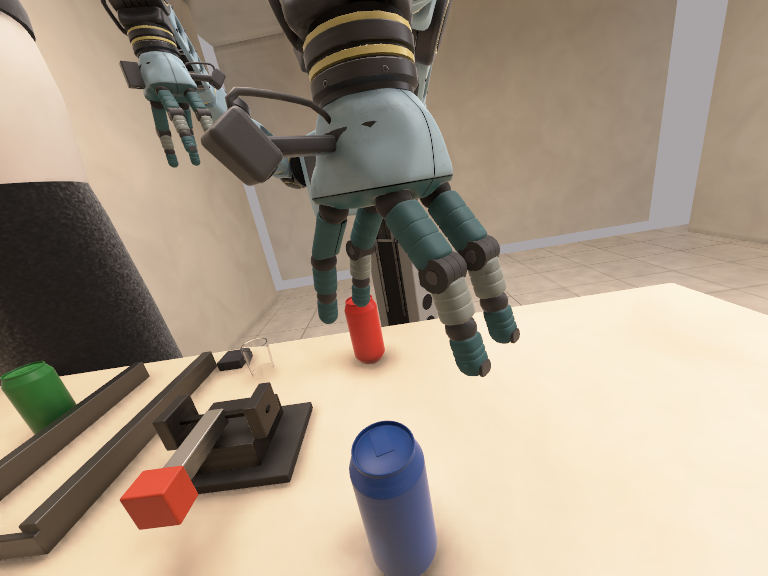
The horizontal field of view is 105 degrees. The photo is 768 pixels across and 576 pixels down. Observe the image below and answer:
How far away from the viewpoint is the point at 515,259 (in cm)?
344.2

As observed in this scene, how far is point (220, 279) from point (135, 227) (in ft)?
2.640

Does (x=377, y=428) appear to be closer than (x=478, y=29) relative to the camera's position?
Yes

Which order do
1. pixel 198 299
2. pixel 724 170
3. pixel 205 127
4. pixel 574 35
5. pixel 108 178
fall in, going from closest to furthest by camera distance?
pixel 205 127 → pixel 108 178 → pixel 198 299 → pixel 724 170 → pixel 574 35

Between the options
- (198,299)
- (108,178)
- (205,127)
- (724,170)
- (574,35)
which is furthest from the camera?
(574,35)

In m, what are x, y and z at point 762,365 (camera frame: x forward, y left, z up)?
(0.384, -0.492, -0.101)

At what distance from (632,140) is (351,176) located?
5.098 metres

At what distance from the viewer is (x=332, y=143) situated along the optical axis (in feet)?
0.490

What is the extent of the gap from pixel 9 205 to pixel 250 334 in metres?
2.147

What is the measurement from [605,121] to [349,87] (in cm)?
487.6

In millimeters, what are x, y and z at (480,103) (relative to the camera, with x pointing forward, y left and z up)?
(3581, -1170, 2237)

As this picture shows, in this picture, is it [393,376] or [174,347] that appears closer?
[393,376]

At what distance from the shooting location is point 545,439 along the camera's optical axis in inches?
13.22

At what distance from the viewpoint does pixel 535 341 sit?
51.7 centimetres

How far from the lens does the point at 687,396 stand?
1.175ft

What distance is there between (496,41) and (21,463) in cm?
462.2

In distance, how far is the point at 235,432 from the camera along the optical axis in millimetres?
361

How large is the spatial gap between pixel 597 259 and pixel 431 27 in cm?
338.9

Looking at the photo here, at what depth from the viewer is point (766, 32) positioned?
8.024 ft

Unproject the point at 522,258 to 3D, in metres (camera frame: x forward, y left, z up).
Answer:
(3.434, -1.610, 0.343)

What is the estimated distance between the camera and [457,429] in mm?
369

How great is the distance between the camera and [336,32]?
0.135 m

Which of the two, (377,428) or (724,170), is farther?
(724,170)
